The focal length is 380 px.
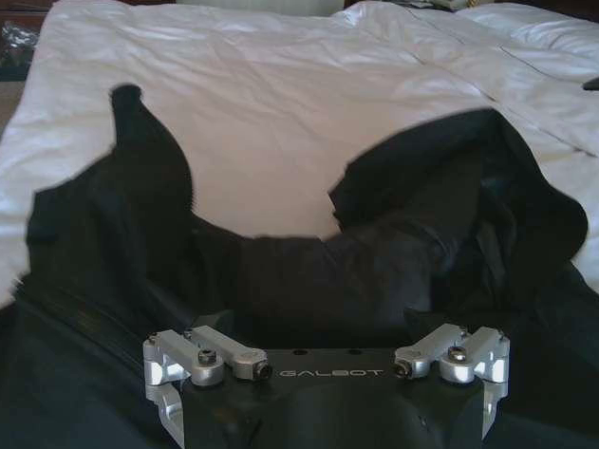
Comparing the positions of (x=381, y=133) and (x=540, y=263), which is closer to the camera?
(x=540, y=263)

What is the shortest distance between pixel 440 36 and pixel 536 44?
51.0cm

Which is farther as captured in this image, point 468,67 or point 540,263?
point 468,67

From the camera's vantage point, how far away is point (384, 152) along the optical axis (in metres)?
0.450

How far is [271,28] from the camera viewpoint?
1316 millimetres

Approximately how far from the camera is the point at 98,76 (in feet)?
2.640

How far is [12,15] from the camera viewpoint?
7.678 ft

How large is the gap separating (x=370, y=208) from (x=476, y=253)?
12.2 centimetres

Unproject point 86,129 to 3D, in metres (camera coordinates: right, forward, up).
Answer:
(-0.349, 0.613, 0.156)

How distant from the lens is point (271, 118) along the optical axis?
28.21 inches

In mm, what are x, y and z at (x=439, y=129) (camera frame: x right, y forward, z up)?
(169, 450, 114)

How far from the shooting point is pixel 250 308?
0.295 m

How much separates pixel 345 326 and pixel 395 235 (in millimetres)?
97

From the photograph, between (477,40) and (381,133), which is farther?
(477,40)

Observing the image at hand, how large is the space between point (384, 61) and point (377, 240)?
96.4cm

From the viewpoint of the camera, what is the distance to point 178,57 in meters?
0.966

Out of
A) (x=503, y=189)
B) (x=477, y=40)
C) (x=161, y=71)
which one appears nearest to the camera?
(x=503, y=189)

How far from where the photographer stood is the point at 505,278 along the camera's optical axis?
1.200 feet

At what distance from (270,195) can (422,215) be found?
10.08 inches

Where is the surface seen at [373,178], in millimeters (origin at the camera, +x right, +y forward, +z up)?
(88, 447, 54)

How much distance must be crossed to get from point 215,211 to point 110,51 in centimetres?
69.7

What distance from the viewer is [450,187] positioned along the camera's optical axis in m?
0.398

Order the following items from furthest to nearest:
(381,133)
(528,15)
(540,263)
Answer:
(528,15) → (381,133) → (540,263)
